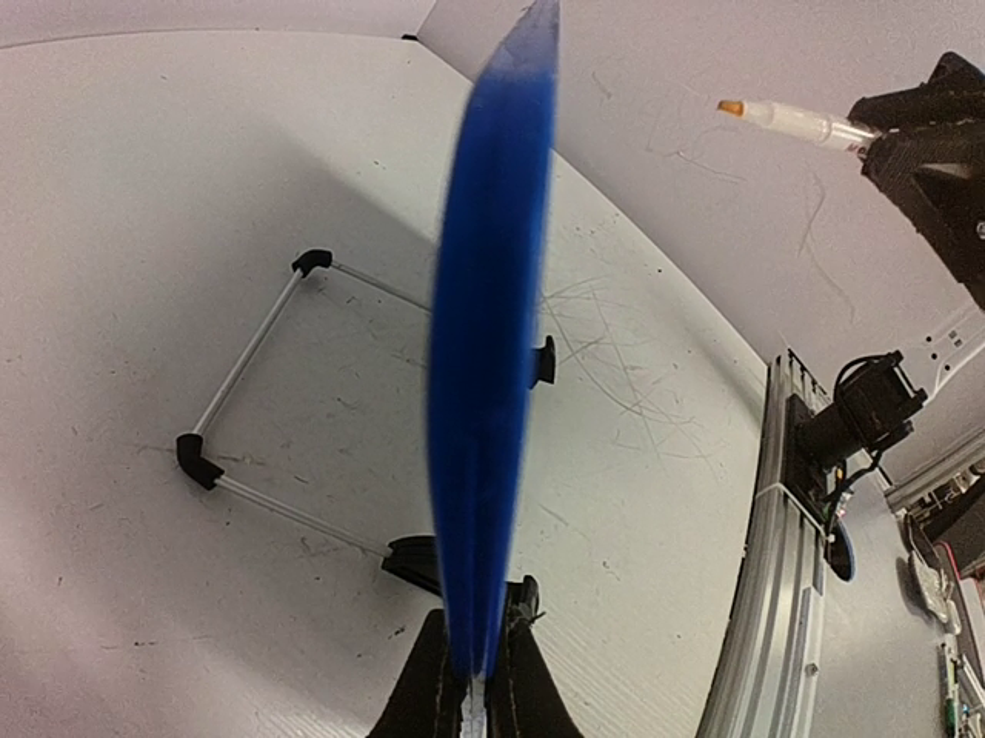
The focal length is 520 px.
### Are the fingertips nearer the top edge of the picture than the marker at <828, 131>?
no

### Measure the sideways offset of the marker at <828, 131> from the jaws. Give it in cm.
9.4 right

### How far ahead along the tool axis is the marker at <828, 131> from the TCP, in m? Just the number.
0.065

